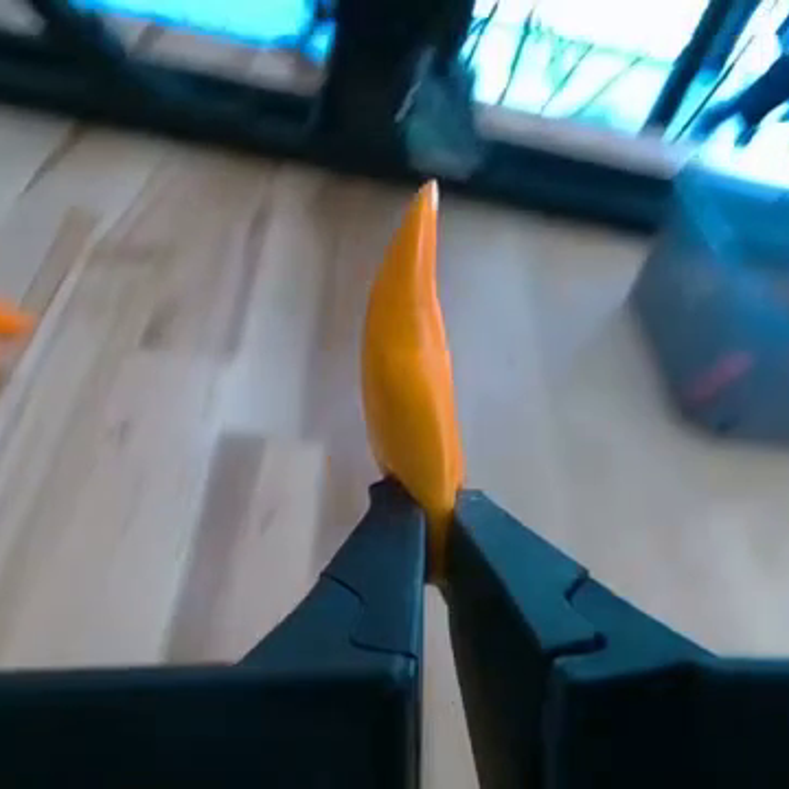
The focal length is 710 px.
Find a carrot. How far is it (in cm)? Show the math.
Location: (410, 384)
Opposite edges: (362, 387), (449, 378)
Size in pixels = √((449 - 362)² + (387 - 378)²) = 87 px
Real size ≈ 1.3 cm
Depth = focal length × real size / size in pixels = 710 × 1.3 / 87 = 10.6 cm
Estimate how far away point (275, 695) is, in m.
0.034
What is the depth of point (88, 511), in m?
0.257
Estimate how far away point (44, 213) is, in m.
0.367
